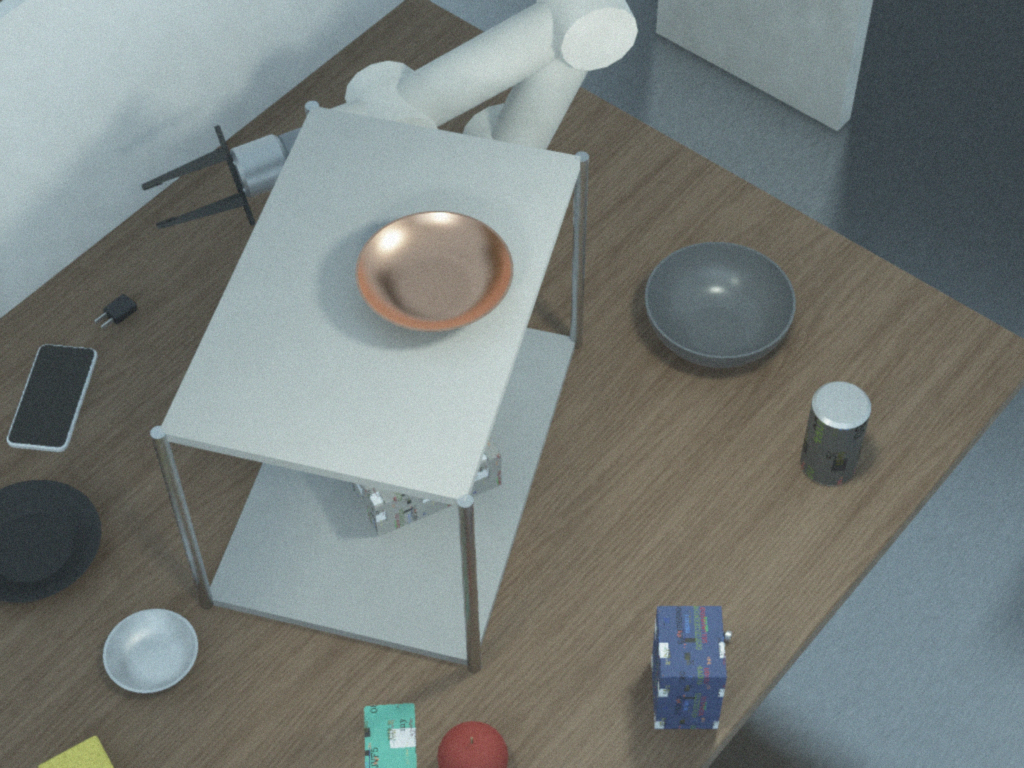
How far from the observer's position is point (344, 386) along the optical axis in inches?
71.18

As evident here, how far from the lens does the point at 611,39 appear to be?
2117mm

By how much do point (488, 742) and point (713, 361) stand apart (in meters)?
0.561

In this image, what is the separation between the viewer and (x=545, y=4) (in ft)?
6.979

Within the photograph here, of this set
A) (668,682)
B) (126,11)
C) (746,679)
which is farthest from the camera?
(126,11)

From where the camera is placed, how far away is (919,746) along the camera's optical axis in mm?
2654

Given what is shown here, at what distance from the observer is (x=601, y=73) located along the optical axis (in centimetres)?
349.3

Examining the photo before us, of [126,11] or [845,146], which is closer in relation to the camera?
[126,11]

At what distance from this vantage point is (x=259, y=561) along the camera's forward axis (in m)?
2.061

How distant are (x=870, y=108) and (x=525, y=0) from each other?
2.346 ft

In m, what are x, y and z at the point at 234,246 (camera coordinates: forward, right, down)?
(2.359, -0.358, -0.177)

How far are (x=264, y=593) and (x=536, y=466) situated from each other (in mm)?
350

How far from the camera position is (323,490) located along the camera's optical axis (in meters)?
2.117

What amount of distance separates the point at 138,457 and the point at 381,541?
0.320m

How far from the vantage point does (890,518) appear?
210.2 centimetres

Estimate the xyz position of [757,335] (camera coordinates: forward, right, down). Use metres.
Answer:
(2.254, 0.303, -0.060)

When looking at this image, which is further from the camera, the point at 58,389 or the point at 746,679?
the point at 58,389
